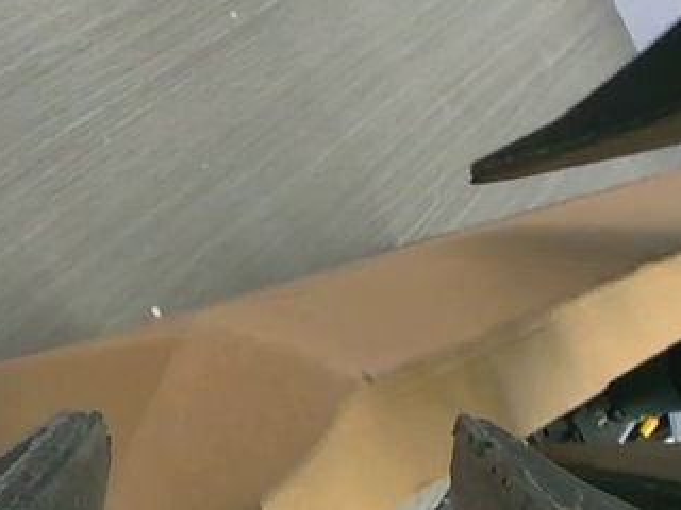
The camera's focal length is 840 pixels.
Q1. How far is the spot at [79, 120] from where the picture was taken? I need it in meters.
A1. 0.388 m or so.

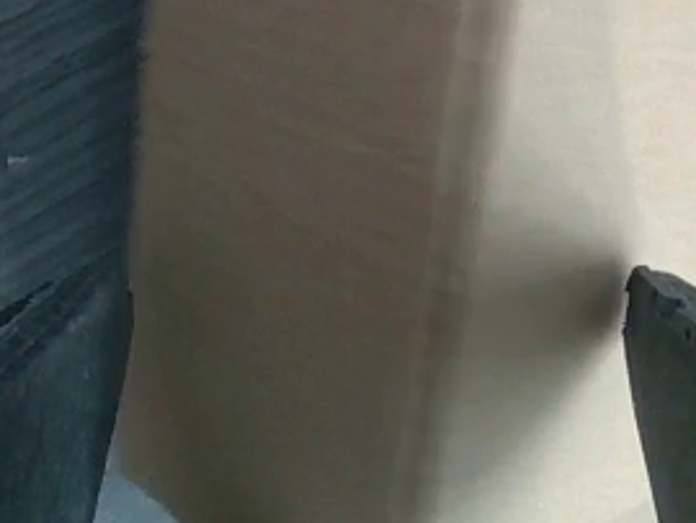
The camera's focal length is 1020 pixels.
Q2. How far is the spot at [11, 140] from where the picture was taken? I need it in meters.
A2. 0.169 m or so.

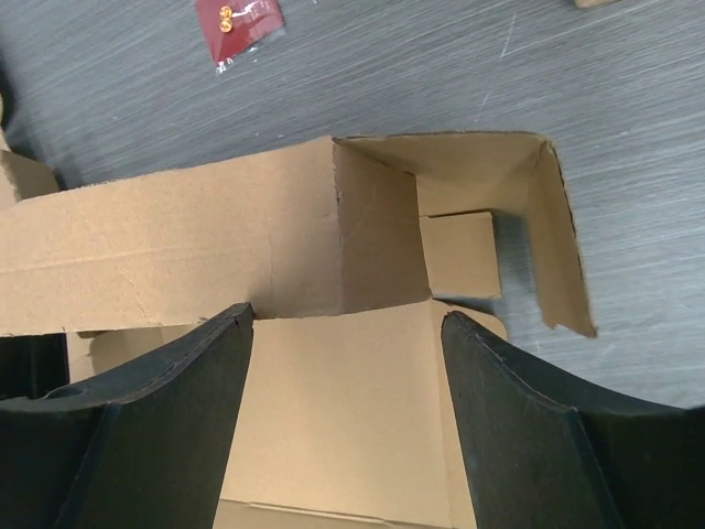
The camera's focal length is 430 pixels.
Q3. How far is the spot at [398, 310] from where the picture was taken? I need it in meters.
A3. 0.327 m or so.

